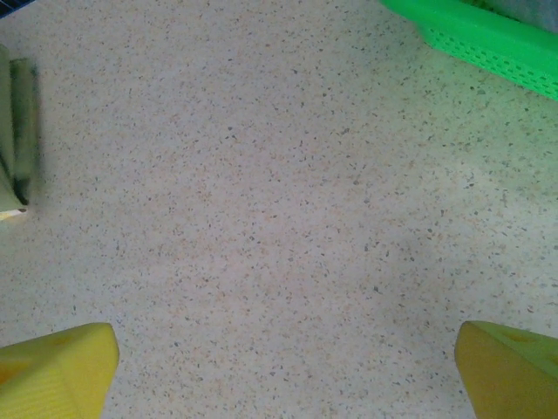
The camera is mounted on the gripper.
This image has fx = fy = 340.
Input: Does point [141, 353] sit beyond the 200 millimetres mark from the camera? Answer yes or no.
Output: yes
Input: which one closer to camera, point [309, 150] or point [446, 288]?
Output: Point [446, 288] is closer.
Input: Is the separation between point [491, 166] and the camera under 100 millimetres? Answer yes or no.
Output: no
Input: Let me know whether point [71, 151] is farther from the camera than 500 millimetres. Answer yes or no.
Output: no
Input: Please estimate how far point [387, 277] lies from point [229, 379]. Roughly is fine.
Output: 160 millimetres
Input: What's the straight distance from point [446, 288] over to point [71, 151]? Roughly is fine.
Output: Just about 410 millimetres.
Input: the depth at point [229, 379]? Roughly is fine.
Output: Approximately 291 millimetres.
